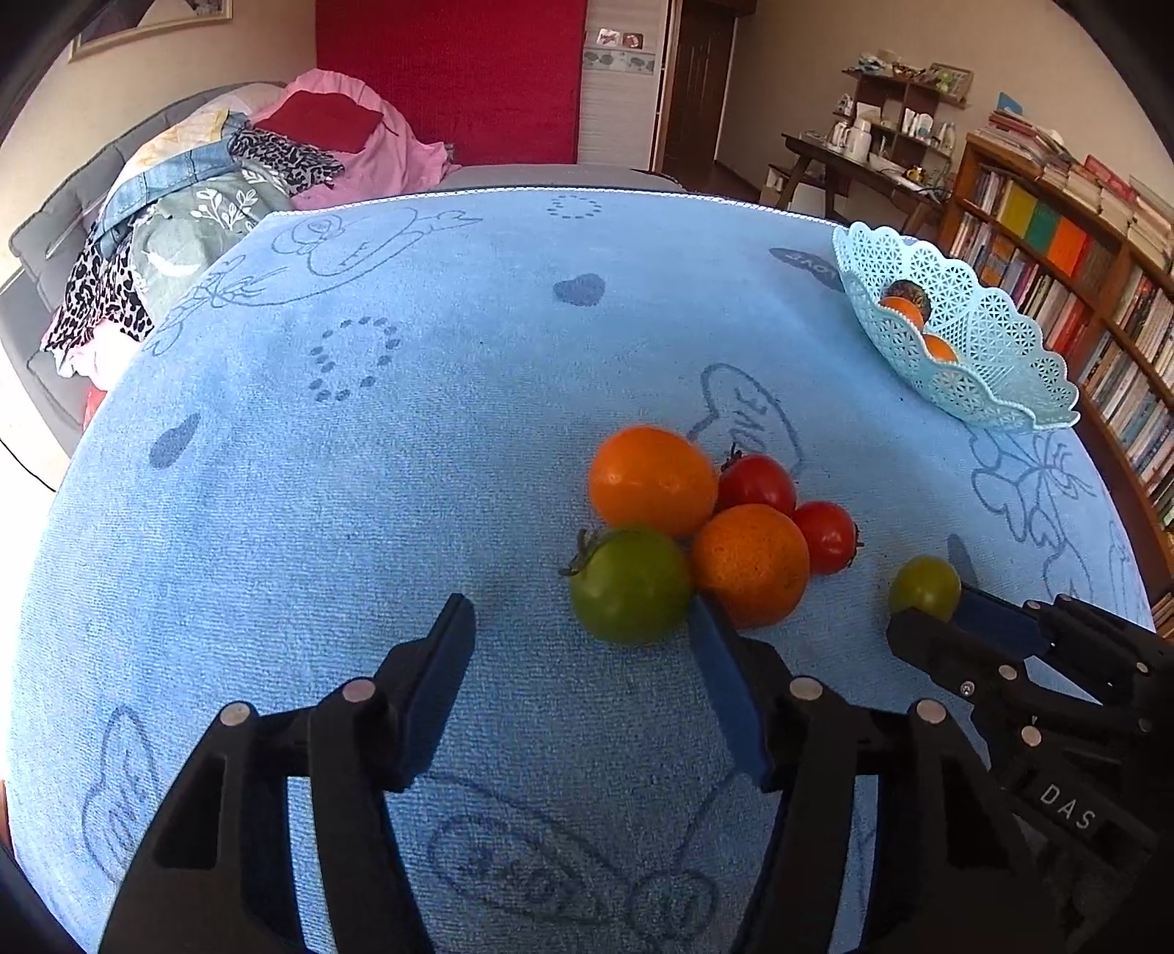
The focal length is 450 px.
Q1. Which of the two gets the smaller horizontal pixel coordinate, the red fruit near (829,531) or the green tomato near (629,577)?
A1. the green tomato

Q2. To check whether a tray fits between them, you run a ruler from the red fruit near (829,531) toward the green tomato near (629,577). Which way in the picture does it point, left or right?
A2. left

